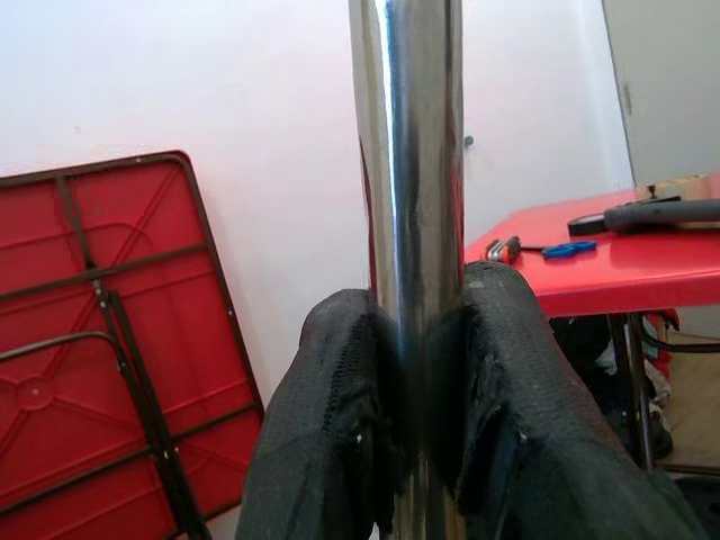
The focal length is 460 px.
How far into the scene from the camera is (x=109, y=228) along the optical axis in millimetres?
1002

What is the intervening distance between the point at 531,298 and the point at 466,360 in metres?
0.02

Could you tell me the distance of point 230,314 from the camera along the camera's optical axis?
3.613 ft

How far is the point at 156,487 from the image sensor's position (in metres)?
1.02

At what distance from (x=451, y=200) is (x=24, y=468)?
1164 millimetres

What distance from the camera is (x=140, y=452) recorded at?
100.2cm

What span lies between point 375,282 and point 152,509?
117.7 cm

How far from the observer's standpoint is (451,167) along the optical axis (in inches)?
3.01

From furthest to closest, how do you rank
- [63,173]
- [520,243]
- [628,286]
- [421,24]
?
[63,173], [520,243], [628,286], [421,24]

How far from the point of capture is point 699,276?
0.43 meters

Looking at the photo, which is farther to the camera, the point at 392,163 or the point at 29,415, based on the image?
the point at 29,415

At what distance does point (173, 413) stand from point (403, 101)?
112.6cm

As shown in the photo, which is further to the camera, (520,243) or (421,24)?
(520,243)

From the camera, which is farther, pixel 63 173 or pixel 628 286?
pixel 63 173

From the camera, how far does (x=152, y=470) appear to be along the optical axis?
3.326 ft

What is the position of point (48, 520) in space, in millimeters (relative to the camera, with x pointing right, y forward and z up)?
(-632, 928, -526)

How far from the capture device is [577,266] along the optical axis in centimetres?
57.6

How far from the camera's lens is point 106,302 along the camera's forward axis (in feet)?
3.24

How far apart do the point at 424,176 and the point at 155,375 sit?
1.10 meters

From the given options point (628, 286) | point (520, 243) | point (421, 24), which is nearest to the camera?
point (421, 24)

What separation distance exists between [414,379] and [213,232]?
1.14 metres

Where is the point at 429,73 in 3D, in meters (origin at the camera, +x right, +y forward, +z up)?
(0.011, 0.071, 0.029)

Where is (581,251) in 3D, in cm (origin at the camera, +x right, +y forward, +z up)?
(31.3, 64.9, 1.4)
